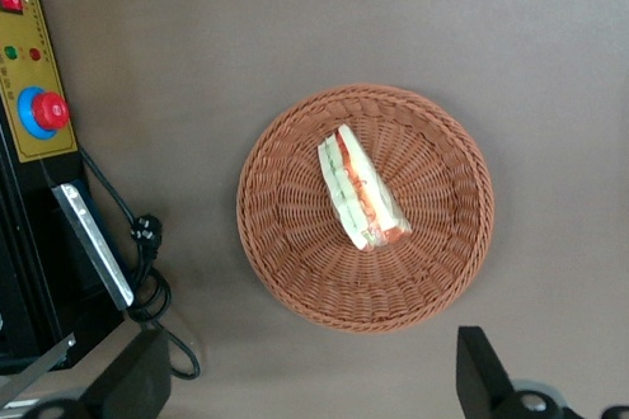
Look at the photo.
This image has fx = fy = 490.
Q: Can you tell me which is farther away, the sandwich or the round reddish-brown wicker basket?
A) the sandwich
B) the round reddish-brown wicker basket
A: B)
Q: How far from the round reddish-brown wicker basket near (285, 252) is the sandwich near (361, 192)?
A) 10.8 cm
B) 15.7 cm
A: B)
Q: How wide does the round reddish-brown wicker basket measure?
A) 50.6 cm
B) 29.6 cm
A: B)
